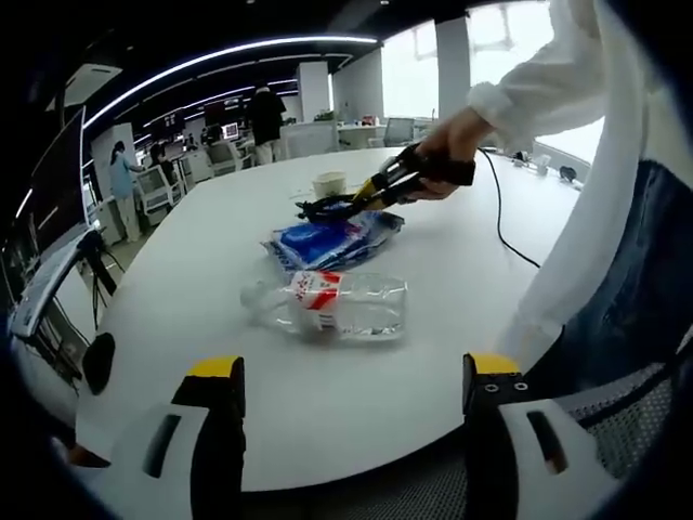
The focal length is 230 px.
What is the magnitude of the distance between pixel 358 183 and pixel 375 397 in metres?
0.56

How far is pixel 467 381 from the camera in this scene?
82 millimetres

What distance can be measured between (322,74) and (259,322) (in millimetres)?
6511

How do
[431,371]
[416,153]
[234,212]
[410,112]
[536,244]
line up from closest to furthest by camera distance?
[431,371]
[416,153]
[536,244]
[234,212]
[410,112]

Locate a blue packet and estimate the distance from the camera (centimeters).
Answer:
[330, 241], 32.5 centimeters

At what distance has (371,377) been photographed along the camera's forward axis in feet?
0.60

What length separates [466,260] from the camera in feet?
1.03

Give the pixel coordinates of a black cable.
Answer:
(499, 215)

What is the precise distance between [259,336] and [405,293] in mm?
161

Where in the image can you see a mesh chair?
[633,417]

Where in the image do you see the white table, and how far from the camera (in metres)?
(195, 271), 0.324 metres

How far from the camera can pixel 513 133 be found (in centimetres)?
20.0

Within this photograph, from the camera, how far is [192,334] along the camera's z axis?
219 mm

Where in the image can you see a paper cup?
(330, 181)

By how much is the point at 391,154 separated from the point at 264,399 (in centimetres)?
107.9

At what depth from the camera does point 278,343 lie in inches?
8.50

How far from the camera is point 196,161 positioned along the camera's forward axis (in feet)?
13.16

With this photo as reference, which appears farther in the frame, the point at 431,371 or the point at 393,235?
the point at 393,235

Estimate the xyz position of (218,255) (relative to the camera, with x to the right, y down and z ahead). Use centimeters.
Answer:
(-24.5, -0.4, 36.1)

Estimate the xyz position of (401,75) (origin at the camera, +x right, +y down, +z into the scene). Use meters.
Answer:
(0.866, -3.314, 3.106)

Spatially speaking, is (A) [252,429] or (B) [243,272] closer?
(A) [252,429]

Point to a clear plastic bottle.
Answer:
[336, 306]

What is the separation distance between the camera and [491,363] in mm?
86
